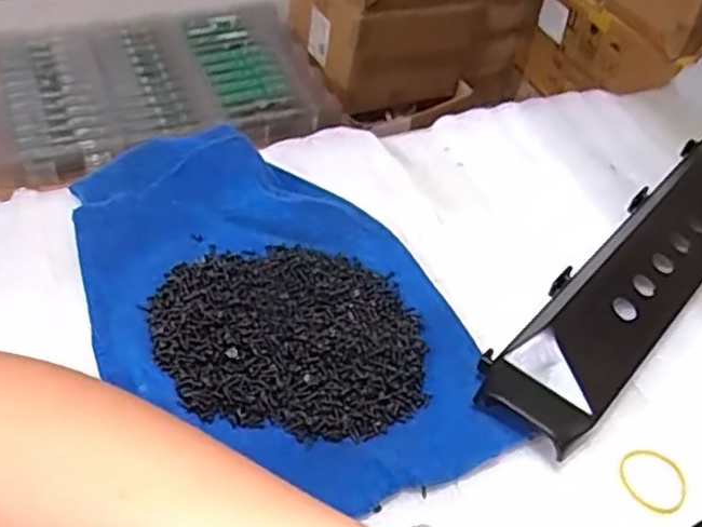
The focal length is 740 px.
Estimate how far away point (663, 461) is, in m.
0.320
